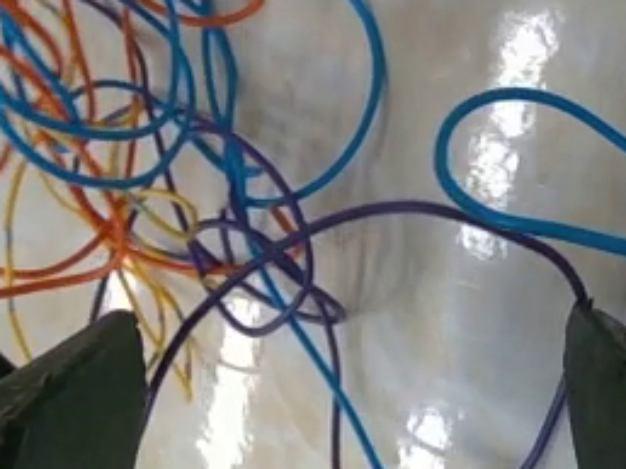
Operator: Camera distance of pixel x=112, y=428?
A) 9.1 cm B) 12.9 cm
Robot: B
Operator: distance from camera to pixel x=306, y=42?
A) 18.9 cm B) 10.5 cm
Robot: A
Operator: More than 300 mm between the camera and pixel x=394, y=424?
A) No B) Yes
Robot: A
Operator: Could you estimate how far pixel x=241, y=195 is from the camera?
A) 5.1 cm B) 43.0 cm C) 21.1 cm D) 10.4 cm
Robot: C
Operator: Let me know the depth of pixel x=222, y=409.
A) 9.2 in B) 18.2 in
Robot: A
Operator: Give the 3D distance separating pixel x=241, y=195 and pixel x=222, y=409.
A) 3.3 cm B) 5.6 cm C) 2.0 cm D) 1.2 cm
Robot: B
